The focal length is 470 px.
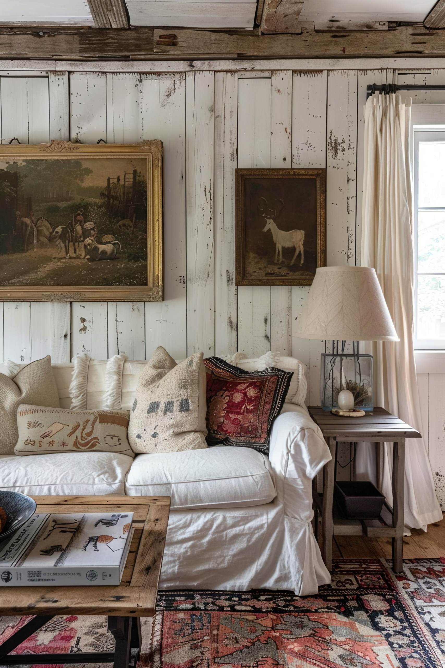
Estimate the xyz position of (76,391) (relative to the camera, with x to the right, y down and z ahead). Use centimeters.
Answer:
(-76, 30, 244)

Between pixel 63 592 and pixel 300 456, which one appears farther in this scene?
pixel 300 456

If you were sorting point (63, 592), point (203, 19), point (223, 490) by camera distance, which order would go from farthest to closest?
point (203, 19), point (223, 490), point (63, 592)

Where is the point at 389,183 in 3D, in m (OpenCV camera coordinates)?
(0.95, -0.86, 2.66)

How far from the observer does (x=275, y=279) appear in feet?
8.98

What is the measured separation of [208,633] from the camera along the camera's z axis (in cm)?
164

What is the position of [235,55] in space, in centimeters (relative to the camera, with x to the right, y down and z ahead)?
(8, -159, 269)

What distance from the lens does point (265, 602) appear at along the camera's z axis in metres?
1.83

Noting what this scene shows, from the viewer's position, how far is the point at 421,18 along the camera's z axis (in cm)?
263

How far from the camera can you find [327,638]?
1.62m

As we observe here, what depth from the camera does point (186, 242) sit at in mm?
2756

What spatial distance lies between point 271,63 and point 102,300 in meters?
1.68

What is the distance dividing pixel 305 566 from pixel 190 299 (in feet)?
5.04

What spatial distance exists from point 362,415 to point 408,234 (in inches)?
42.5

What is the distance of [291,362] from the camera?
248cm

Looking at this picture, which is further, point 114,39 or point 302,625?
point 114,39

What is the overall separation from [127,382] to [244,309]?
0.81 metres

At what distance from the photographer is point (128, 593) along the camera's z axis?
1.03m

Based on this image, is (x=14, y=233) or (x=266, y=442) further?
(x=14, y=233)

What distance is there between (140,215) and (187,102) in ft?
2.33

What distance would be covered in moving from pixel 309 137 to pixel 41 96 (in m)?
1.58

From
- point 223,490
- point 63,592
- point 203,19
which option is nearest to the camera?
point 63,592

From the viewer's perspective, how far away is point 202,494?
6.13ft
